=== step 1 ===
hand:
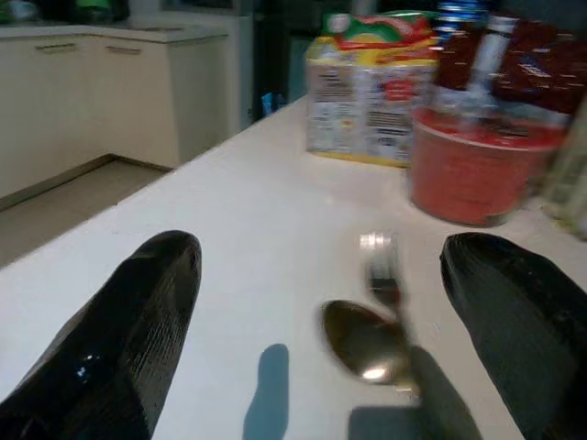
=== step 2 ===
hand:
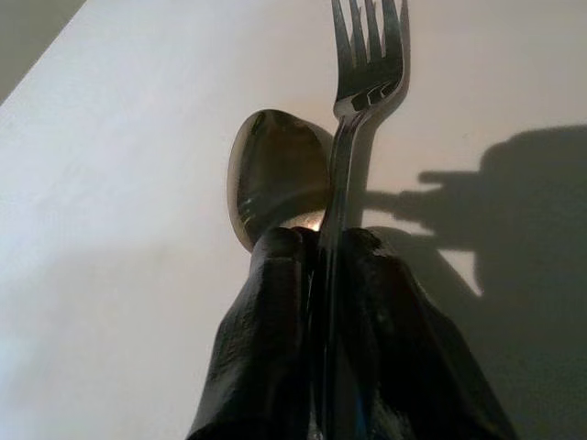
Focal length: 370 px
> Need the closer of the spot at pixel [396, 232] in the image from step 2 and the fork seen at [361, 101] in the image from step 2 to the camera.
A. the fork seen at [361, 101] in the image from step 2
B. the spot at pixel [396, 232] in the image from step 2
B
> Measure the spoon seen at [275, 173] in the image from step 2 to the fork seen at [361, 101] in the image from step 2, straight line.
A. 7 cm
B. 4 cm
B
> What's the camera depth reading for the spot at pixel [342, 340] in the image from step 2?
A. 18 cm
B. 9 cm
B
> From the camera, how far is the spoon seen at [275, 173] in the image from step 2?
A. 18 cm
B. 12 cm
B
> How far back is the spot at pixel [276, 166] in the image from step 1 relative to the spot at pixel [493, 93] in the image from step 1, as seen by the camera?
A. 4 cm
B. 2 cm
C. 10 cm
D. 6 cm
D
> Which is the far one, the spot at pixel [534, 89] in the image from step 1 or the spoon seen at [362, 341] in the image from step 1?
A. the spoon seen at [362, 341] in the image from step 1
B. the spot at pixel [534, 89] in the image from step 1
B
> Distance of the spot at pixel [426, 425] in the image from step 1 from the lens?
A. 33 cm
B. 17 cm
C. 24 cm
B
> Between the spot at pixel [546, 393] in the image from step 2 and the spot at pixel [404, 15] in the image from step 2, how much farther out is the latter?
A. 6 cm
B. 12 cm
A
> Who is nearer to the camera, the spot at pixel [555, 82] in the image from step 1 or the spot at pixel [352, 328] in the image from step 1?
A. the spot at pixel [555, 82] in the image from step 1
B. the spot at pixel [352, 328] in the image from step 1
B
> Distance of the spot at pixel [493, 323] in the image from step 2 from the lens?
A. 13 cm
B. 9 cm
B
